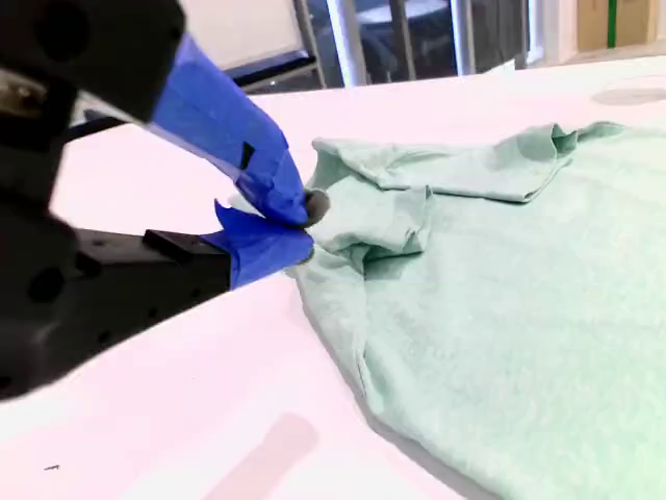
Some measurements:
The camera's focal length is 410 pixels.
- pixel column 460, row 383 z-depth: 7.8cm
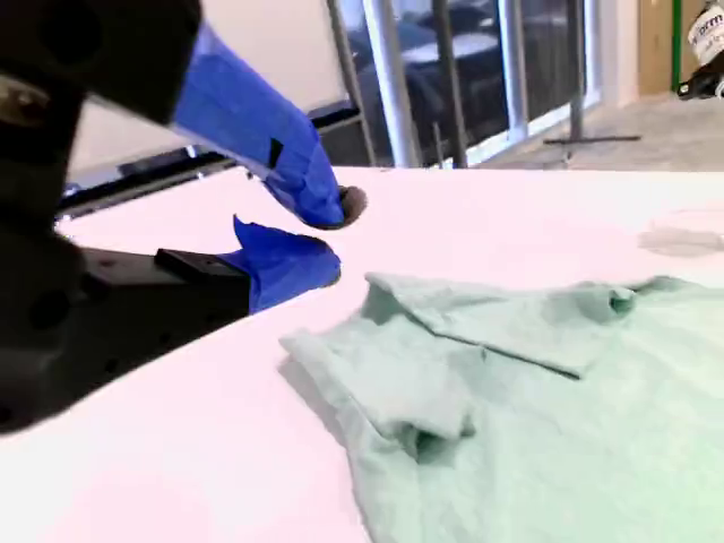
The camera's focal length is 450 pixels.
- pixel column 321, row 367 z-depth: 17.4cm
